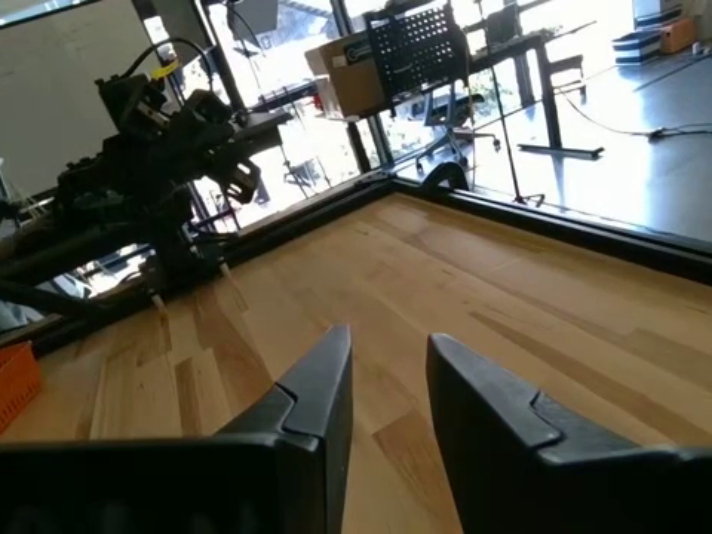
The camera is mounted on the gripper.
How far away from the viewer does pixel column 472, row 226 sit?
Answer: 599 millimetres
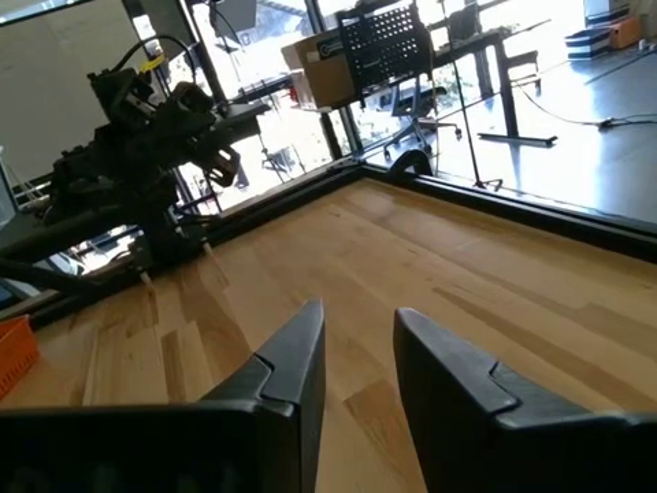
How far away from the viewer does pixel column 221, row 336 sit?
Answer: 488 millimetres
